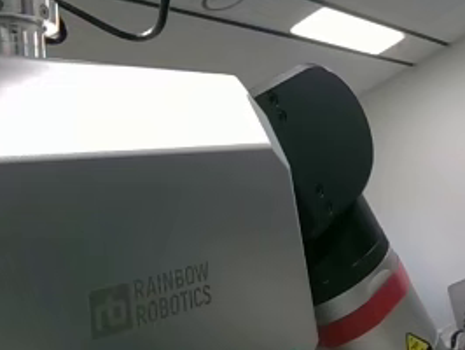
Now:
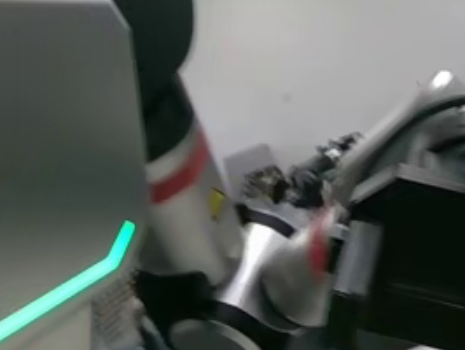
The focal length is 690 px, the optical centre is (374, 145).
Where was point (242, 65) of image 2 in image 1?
[460, 192]
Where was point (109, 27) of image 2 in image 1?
[272, 167]
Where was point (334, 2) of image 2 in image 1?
out of view
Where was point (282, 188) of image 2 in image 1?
out of view
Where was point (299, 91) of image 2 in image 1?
out of view
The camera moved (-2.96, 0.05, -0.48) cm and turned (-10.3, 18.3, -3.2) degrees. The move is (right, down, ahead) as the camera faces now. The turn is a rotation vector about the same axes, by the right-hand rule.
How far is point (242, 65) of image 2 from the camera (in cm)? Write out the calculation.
Same point in image 1: (460, 192)
Lens distortion: small
Without the rotation = (460, 192) rotated by (10.3, -18.3, 3.2) degrees = (238, 65)
Shift in x = 238 - 242 = -4 px, too small to triangulate
Depth by eye ≈ 524.5 cm
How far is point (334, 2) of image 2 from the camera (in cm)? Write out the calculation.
Same point in image 1: out of view, so can't triangulate
Depth by eye ≈ 507.1 cm
